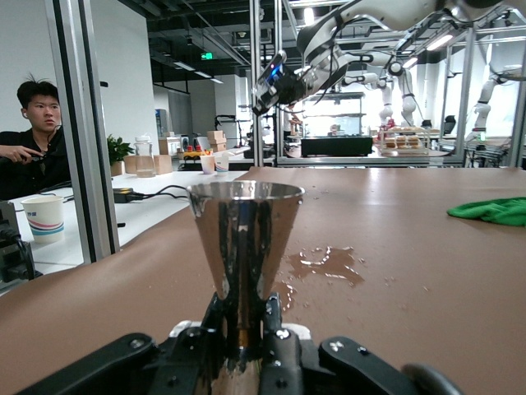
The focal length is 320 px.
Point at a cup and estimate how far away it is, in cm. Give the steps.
Location: (44, 214)
Edges: (42, 197), (43, 243)
Apparent size = √((43 - 42)² + (243 - 197)²) = 46 px
True size ≈ 9.1 cm
Depth = focal length × true size / apparent size = 320 × 9.1 / 46 = 63.3 cm
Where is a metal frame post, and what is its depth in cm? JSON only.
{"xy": [70, 25], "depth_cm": 36.5}
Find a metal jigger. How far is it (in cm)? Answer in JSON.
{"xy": [243, 217], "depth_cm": 10.5}
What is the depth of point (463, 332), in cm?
30.9
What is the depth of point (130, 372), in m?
0.10
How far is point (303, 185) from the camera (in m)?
1.14
